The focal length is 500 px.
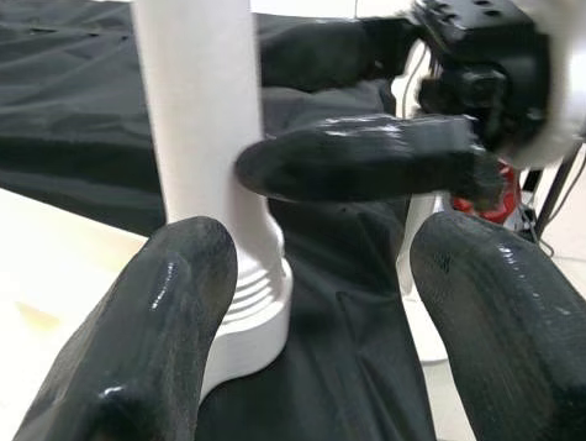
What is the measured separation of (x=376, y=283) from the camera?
9.53 inches

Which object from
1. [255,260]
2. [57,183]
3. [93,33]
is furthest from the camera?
[93,33]

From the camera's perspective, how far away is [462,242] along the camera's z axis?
83 millimetres

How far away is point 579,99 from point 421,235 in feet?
0.325

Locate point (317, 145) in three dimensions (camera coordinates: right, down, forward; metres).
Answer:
(0.007, -0.021, 0.141)

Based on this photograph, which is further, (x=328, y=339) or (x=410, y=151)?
(x=328, y=339)

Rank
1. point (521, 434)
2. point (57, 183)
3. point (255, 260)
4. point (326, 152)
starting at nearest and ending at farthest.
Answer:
1. point (521, 434)
2. point (326, 152)
3. point (255, 260)
4. point (57, 183)

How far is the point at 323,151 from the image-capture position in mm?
140

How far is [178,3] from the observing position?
0.470 ft

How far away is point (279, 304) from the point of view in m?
0.200

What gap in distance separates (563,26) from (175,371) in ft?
0.510

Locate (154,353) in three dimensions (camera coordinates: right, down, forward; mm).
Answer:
(-16, 16, 60)

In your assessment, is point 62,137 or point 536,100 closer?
point 536,100

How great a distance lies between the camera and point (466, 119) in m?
0.150

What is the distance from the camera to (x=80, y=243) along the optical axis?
218mm

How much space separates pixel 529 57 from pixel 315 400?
0.143 metres

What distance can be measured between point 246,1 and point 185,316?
4.58 inches

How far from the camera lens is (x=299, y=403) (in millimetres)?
193

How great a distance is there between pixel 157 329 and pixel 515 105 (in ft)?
0.479

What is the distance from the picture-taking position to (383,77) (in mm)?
206

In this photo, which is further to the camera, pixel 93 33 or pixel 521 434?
pixel 93 33

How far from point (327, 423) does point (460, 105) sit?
0.122m

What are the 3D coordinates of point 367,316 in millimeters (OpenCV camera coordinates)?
(33, 43, 227)
